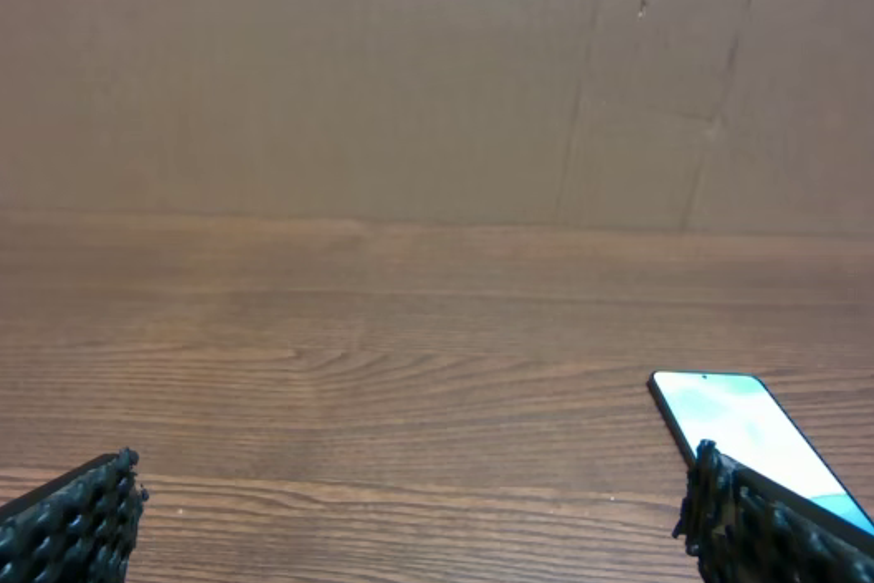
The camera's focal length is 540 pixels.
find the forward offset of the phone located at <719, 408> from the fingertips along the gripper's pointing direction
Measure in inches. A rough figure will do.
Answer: 8 in
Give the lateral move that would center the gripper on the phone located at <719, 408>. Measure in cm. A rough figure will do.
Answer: right by 21 cm
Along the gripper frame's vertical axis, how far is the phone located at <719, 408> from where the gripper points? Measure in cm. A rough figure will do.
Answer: down by 15 cm
